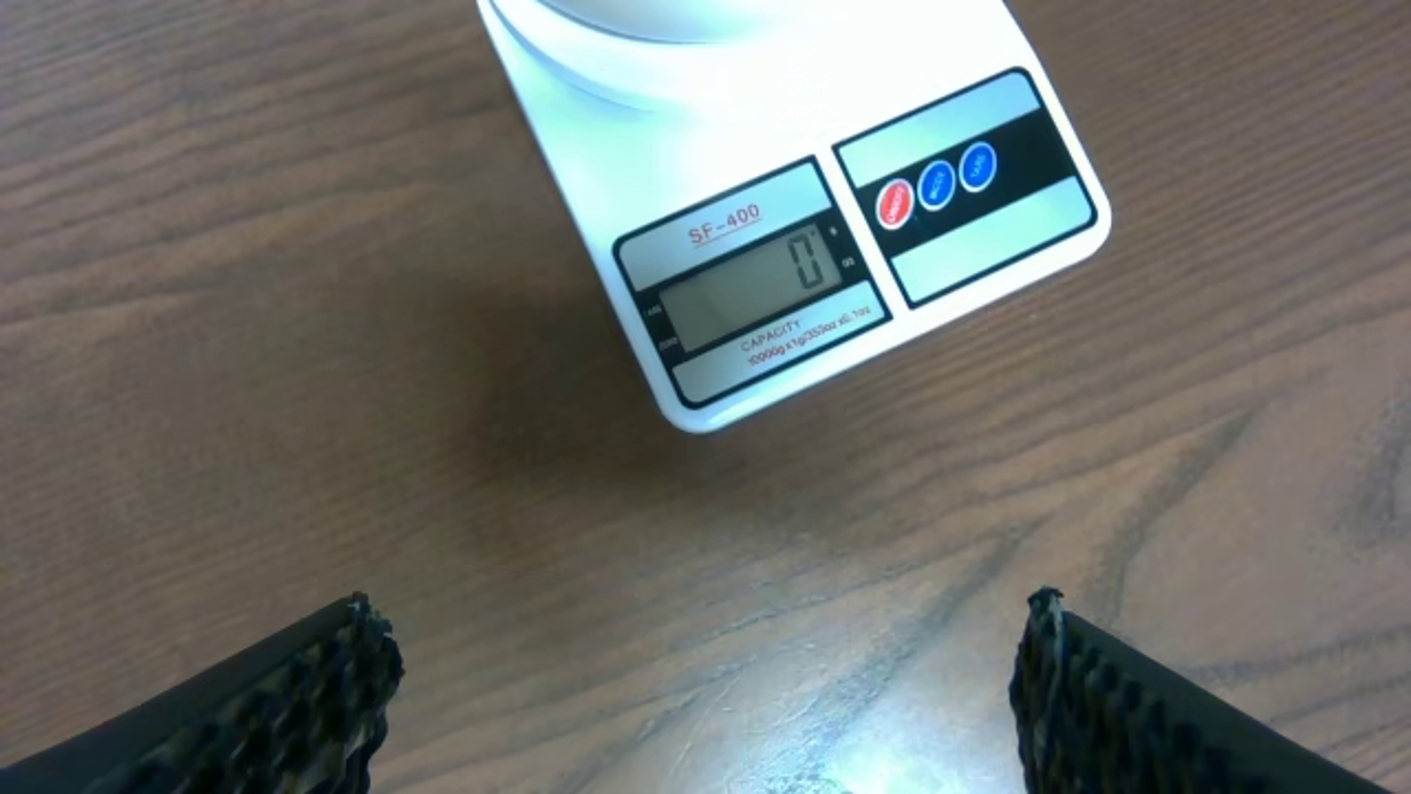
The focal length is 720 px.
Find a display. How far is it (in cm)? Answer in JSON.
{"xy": [781, 274], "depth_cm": 21.2}
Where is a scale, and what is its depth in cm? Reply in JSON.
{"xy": [821, 166], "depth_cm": 21.6}
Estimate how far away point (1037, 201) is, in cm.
21.8
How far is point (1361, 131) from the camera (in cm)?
24.0
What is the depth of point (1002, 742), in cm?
20.4
